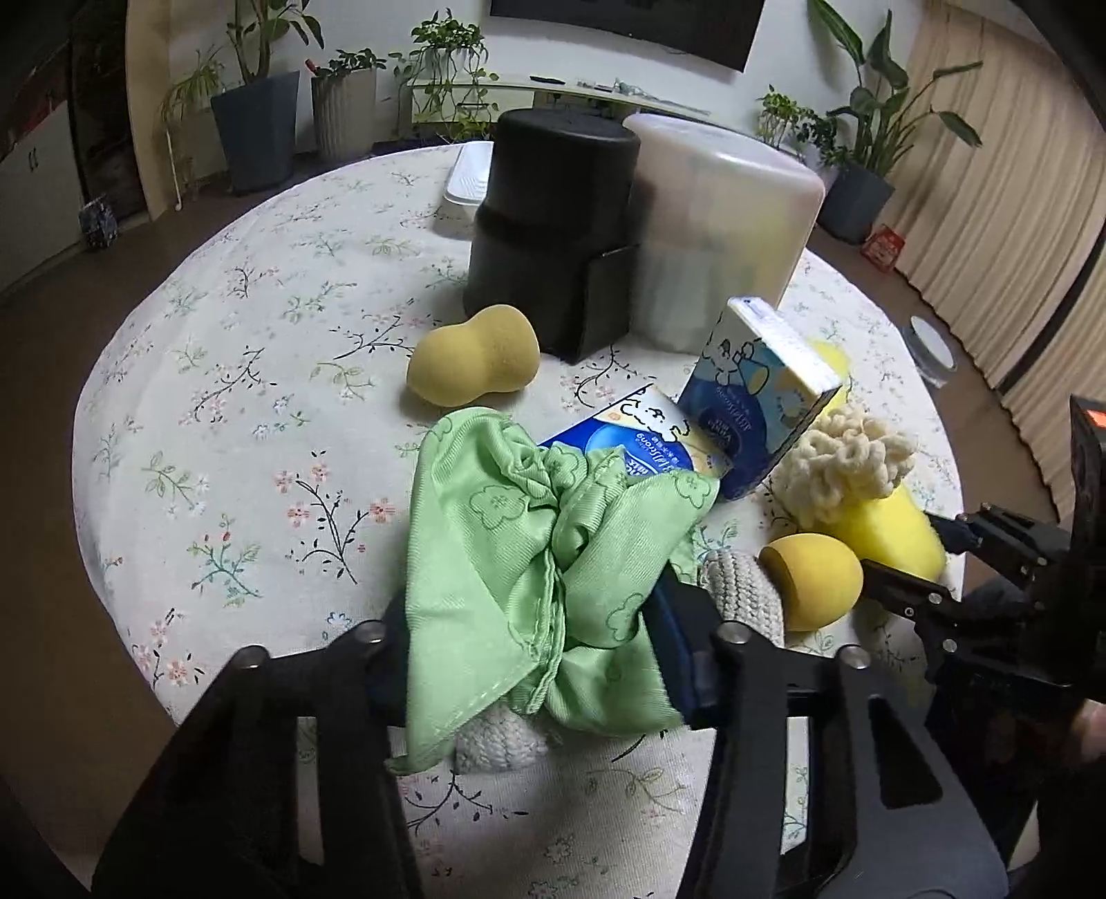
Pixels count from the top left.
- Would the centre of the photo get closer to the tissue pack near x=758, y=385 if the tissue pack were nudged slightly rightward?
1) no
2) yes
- 1
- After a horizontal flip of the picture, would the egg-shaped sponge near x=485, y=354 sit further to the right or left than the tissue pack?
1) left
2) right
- 2
